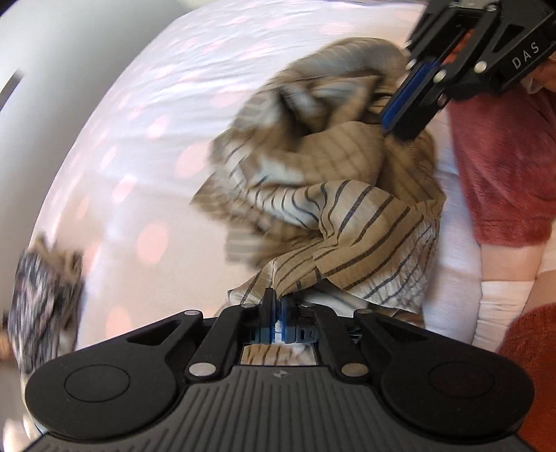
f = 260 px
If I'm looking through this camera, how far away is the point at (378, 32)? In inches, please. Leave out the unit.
13.0
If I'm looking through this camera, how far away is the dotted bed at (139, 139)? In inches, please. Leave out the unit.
17.9
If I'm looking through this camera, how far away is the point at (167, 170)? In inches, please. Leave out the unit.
14.8
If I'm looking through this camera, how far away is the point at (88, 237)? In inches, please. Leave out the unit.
16.2
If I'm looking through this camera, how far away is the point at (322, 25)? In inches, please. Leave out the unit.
15.2
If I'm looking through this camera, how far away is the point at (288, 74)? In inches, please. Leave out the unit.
8.0
